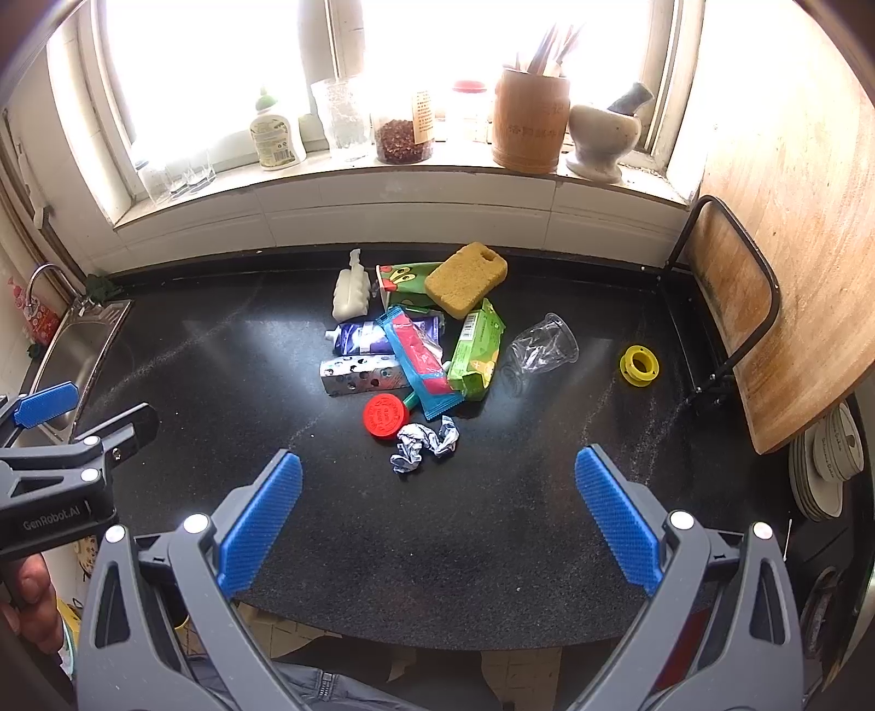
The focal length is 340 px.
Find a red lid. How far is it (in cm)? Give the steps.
Position in the image: (386, 416)
Opposite edges: (369, 434), (399, 398)
Span in the image = sqrt((399 - 369)**2 + (434 - 398)**2) = 47 px
Real span ~ 5.2 cm
Depth = focal length * real span / span in the image = 340 * 5.2 / 47 = 37.6 cm
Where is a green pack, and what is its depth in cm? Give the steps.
Position in the image: (477, 349)
Opposite edges: (456, 342), (497, 357)
Span in the image = sqrt((497 - 456)**2 + (357 - 342)**2) = 44 px
Real span ~ 5.0 cm
Depth = focal length * real span / span in the image = 340 * 5.0 / 44 = 38.6 cm
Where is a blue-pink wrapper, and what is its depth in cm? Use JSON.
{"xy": [420, 361], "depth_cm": 37.6}
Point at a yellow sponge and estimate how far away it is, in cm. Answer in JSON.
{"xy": [466, 279], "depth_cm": 39.9}
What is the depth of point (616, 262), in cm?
46.8
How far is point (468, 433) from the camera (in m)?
0.374
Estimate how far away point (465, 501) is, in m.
0.332
